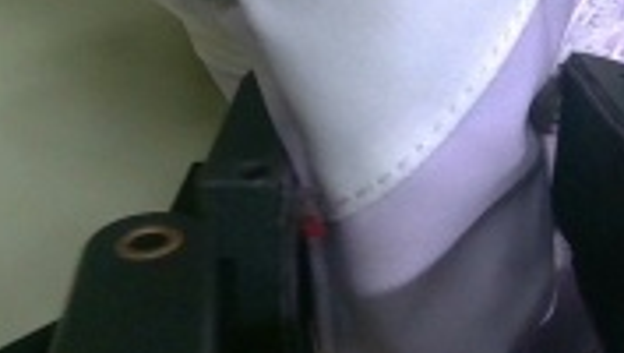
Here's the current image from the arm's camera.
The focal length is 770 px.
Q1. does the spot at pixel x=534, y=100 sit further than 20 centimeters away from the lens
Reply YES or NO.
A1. NO

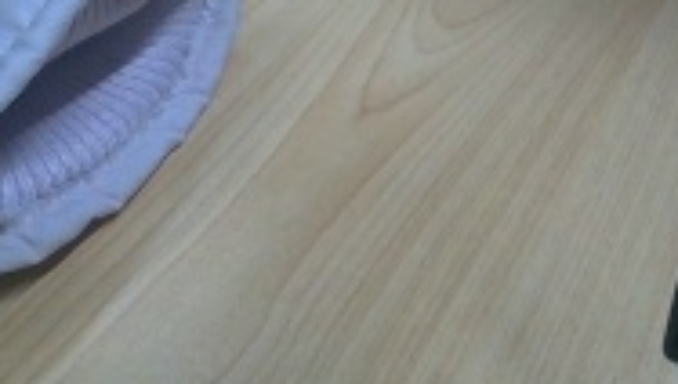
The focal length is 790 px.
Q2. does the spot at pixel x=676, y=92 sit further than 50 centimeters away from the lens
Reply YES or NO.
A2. NO

